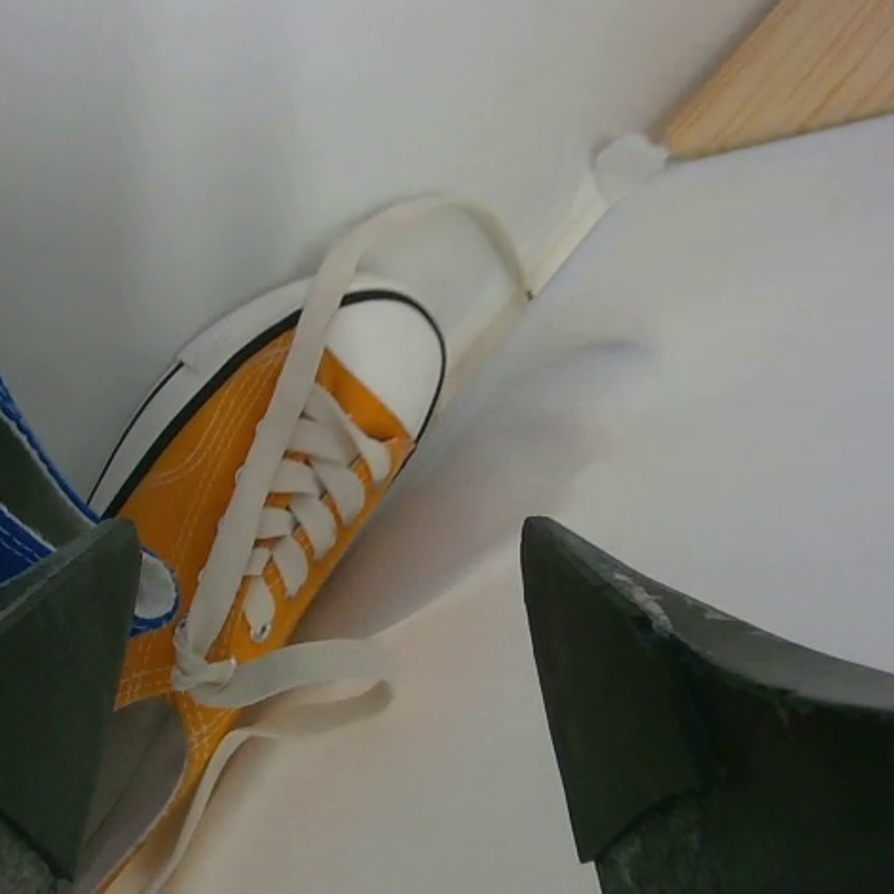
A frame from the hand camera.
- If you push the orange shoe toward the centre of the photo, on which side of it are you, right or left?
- left
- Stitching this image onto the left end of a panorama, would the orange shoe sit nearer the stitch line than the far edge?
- no
